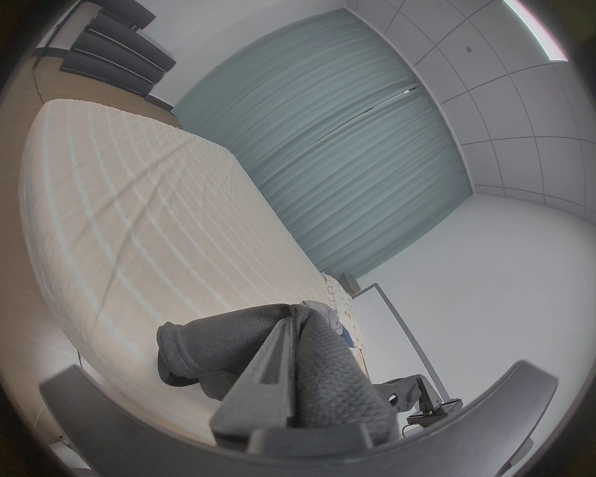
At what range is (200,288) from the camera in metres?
0.356

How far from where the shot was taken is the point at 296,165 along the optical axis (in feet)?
5.474

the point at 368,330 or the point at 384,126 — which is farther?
the point at 384,126

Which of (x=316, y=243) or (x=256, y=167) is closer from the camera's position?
(x=256, y=167)

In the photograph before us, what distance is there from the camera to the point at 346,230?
73.25 inches

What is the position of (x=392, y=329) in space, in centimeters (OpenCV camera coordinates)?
(79.6, 76.2, 111.3)

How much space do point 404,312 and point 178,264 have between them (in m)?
1.616

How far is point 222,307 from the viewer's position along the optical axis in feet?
1.239

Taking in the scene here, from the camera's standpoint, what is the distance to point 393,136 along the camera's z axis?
150.4 centimetres

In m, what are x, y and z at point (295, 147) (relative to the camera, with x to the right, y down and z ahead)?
(-0.019, -0.980, 1.615)

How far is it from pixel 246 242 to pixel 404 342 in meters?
1.322

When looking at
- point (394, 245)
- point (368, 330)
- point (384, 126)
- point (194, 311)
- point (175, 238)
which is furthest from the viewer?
point (394, 245)

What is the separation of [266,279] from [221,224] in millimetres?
294

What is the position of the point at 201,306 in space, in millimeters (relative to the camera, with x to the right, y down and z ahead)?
(-224, 160, 325)

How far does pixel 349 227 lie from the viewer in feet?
6.068

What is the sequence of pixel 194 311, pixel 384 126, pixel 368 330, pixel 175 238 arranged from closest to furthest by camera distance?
pixel 194 311
pixel 175 238
pixel 368 330
pixel 384 126

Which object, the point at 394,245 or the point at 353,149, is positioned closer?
the point at 353,149

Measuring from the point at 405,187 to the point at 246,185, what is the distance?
177.9 centimetres

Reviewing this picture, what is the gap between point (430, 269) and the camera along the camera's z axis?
135.0cm

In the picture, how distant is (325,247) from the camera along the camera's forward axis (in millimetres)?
1934

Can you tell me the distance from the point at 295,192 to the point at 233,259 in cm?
135.9

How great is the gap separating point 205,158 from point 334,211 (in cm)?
139.6

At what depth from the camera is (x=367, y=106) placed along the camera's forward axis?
4.669 feet
